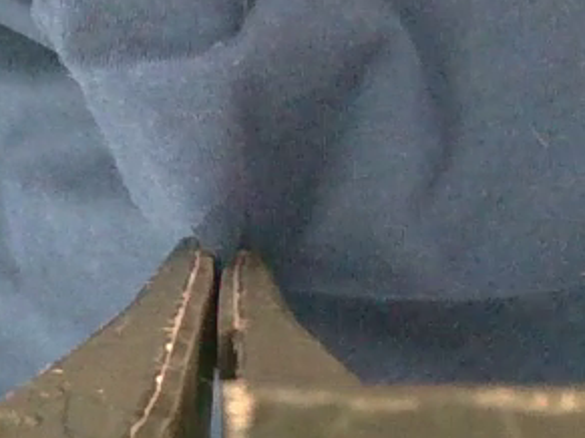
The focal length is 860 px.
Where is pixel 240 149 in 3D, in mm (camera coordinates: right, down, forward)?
(-8, -11, 136)

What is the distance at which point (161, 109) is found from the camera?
135 mm

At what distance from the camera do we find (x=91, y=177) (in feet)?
0.747

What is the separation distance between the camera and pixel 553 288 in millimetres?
157

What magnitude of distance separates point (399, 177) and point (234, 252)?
3.4cm

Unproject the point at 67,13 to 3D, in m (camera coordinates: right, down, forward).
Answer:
(-0.037, -0.034, 0.137)

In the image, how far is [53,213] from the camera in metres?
0.235

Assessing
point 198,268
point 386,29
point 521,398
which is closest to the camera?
point 521,398

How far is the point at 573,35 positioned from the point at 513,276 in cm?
4.4

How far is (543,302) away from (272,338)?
8.5cm

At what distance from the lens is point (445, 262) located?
0.505ft

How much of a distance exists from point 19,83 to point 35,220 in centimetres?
3.8

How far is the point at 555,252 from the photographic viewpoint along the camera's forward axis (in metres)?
0.154

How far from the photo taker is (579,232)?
152mm

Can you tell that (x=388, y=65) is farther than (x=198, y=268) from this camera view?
Yes

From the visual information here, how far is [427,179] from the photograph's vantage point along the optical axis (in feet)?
0.498

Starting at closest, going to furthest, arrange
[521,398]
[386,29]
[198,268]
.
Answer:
[521,398] < [198,268] < [386,29]

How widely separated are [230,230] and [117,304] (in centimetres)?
10.3

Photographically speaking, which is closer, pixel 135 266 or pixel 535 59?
pixel 535 59

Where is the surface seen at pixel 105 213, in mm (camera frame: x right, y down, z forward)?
(-49, -2, 226)

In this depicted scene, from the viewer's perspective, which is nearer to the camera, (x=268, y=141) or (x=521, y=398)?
(x=521, y=398)

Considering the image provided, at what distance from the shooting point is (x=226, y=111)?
135 millimetres

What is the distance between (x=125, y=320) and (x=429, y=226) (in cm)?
6.6
